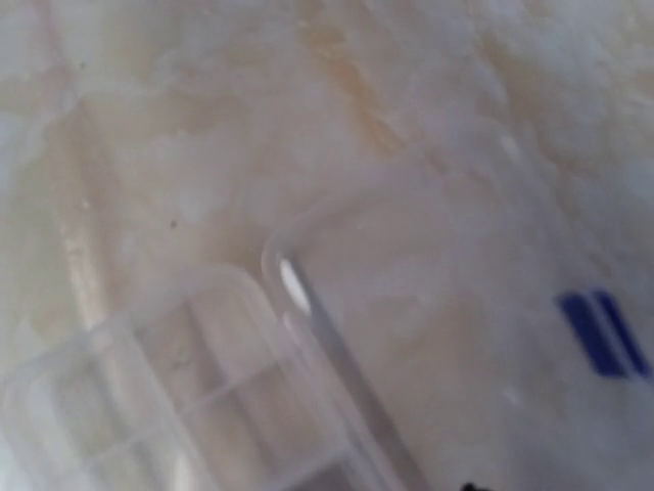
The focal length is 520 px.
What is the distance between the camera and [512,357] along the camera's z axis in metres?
0.139

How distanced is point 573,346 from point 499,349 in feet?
0.081

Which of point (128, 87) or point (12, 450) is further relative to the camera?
point (128, 87)

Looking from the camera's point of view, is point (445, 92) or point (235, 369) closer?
point (235, 369)

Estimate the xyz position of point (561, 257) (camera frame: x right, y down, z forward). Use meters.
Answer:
(0.072, 0.003, 0.148)

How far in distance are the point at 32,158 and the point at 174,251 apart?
49mm

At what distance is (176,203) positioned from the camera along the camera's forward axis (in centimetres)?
13.6

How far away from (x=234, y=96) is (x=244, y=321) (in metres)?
0.063

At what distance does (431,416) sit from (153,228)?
89 mm

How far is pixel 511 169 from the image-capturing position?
15.1cm

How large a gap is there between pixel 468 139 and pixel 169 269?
94 millimetres

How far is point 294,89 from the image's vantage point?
0.483 feet

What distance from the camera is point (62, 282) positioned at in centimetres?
12.8

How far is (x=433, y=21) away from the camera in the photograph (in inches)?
6.26

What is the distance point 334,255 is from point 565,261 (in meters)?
0.070

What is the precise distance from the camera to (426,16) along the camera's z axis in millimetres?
159

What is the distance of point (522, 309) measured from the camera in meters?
0.143

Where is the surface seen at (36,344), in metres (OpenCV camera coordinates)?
(-0.074, 0.025, 0.124)

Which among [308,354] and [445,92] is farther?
[445,92]

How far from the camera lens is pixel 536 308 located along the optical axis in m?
0.143

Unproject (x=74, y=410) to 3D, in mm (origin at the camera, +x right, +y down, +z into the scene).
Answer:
(-63, 42, 122)
